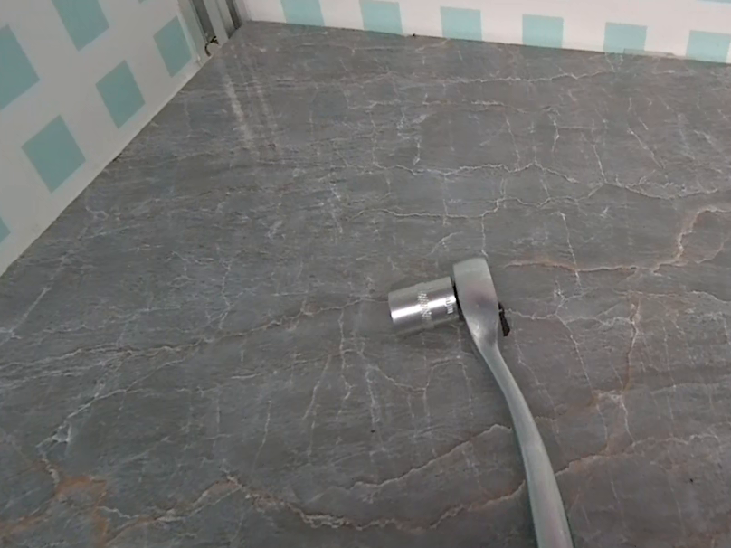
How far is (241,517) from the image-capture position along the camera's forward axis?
0.221m

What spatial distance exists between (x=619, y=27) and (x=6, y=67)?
0.357 m

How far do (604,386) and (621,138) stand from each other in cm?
15.5

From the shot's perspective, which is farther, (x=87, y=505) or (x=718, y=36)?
(x=718, y=36)

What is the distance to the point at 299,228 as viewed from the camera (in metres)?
0.308

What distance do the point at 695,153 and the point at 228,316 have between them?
0.789 feet

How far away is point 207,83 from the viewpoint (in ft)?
1.343

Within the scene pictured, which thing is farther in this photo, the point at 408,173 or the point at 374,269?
the point at 408,173

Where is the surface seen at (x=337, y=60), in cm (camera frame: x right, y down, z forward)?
(-1.4, -12.8, 40.8)

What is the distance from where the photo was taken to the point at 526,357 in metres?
0.234

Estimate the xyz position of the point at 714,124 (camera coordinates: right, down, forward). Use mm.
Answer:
(198, -81, 307)

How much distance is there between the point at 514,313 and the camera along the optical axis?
0.818ft

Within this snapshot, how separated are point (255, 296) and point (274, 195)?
0.062 metres

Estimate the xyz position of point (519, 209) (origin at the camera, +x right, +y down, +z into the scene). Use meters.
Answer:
(0.075, -0.030, 0.290)

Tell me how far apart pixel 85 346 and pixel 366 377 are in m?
0.112

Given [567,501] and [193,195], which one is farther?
[193,195]

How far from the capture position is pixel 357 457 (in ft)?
0.735

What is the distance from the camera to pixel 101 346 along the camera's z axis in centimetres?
28.2

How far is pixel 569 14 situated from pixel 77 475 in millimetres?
366

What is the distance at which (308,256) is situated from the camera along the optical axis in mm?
295

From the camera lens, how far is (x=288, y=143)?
0.356 metres

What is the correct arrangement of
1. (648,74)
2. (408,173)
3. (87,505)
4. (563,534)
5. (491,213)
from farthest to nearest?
(648,74) → (408,173) → (491,213) → (87,505) → (563,534)

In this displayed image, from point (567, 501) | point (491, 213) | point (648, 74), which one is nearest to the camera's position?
point (567, 501)
